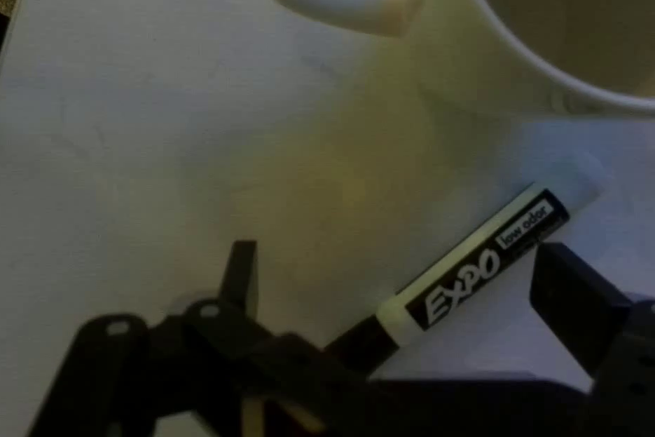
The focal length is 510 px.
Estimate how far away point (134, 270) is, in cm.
20.1
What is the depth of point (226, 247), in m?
0.199
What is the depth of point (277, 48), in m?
0.193
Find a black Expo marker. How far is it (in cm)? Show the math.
Pixel: (529, 218)
Endpoints: (455, 248), (485, 285)
Apparent size = √((485 − 455)² + (285 − 248)²) = 48 px
True size ≈ 1.7 cm
Distance from the camera = focal length × true size ÷ apparent size = 510 × 1.7 ÷ 48 = 18.1 cm
